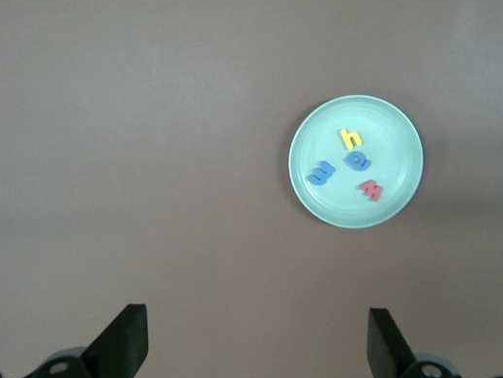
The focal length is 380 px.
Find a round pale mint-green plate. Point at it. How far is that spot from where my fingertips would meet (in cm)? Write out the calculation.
Where the fingertips would meet: at (259, 326), depth: about 16.4 cm
Round pale mint-green plate: at (392, 150), depth: about 57.4 cm
Ahead = object depth - fingertip depth = 57.4 - 16.4 = 41.0 cm
Right of the fingertips: about 17.8 cm
Down from the fingertips: about -11.4 cm
Total distance = sqrt(ahead^2 + right^2 + down^2) = sqrt(41.0^2 + 17.8^2 + (-11.4)^2) = 46.1 cm
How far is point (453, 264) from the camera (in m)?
0.610
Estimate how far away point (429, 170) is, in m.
0.584
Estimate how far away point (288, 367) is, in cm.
65.3
